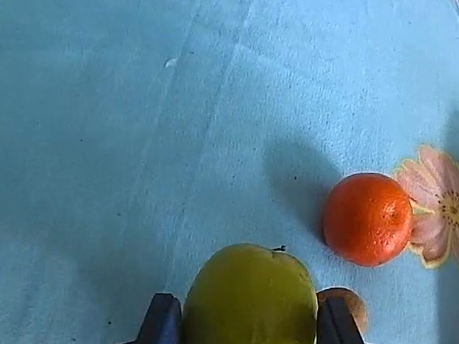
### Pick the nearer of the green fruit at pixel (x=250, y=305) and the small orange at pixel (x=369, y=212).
green fruit

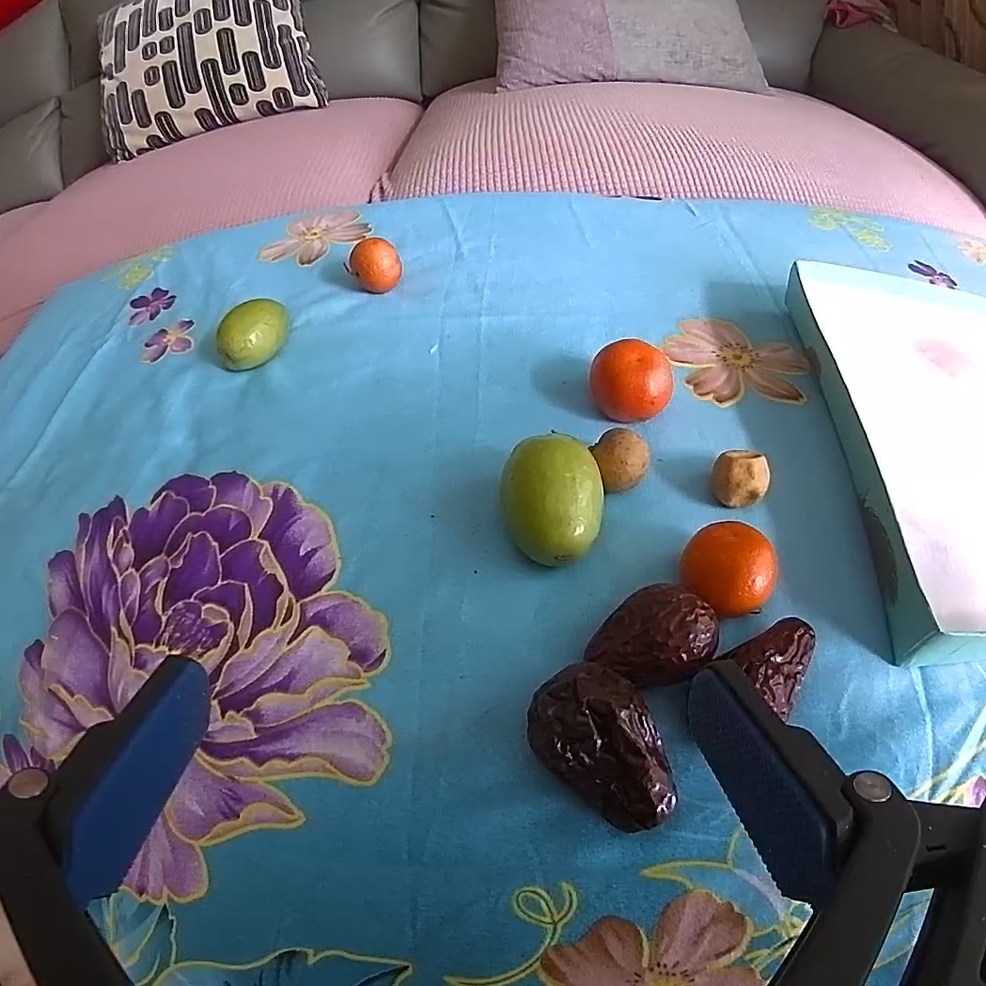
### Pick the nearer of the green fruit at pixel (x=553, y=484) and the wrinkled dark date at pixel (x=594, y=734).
wrinkled dark date

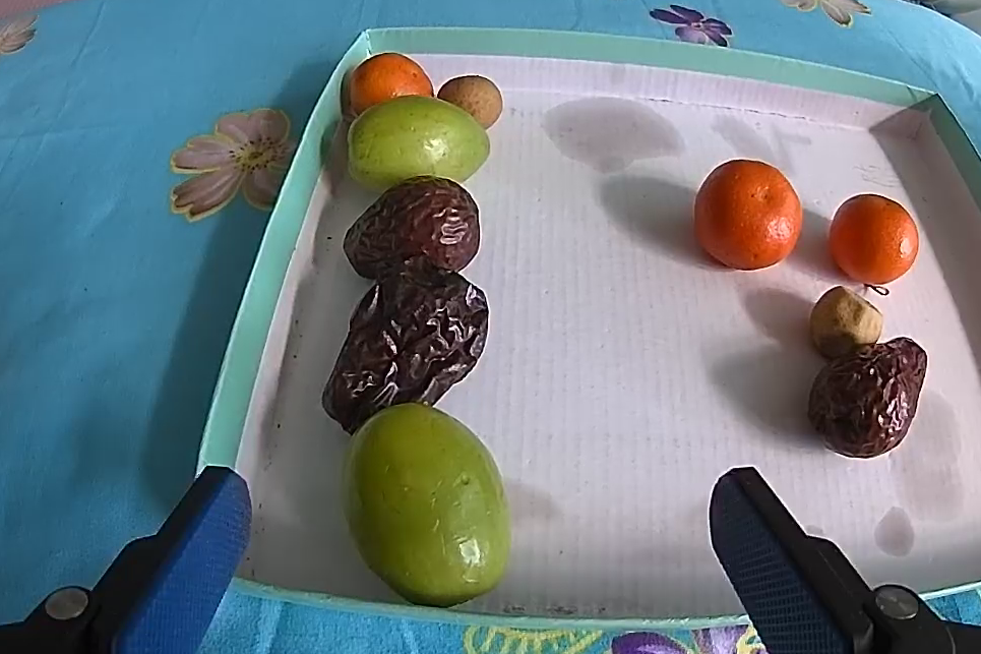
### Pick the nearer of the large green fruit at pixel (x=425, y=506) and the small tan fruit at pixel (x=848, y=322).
large green fruit

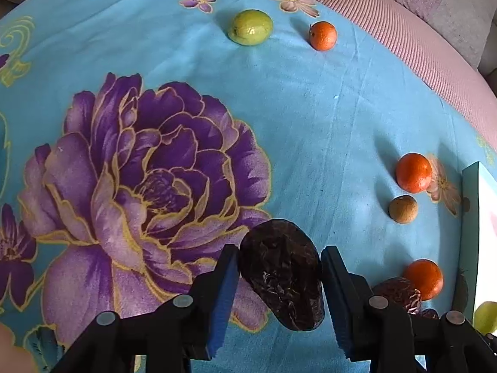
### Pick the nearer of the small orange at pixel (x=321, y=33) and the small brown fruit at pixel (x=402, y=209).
small brown fruit

